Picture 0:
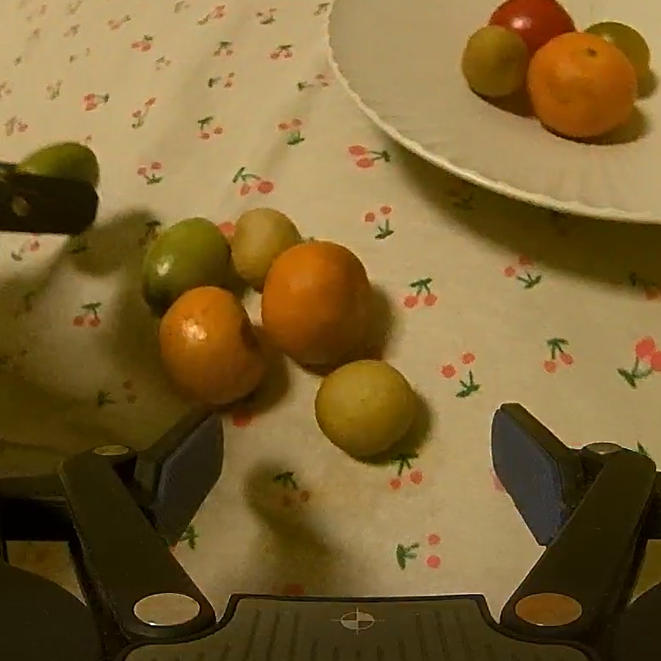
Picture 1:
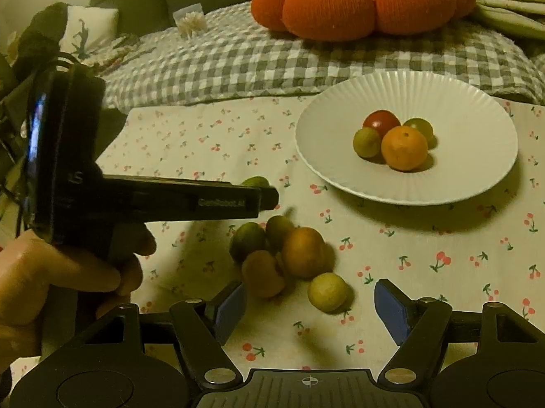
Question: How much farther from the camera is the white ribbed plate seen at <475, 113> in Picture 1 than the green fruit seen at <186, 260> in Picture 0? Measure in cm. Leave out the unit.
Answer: 6.9

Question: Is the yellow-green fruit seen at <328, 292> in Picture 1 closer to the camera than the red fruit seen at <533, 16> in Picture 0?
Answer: yes

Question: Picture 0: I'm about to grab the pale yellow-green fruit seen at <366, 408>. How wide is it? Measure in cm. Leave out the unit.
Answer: 2.7

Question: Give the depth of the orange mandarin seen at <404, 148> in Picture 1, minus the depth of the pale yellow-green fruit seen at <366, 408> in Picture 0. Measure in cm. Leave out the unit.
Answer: 8.2

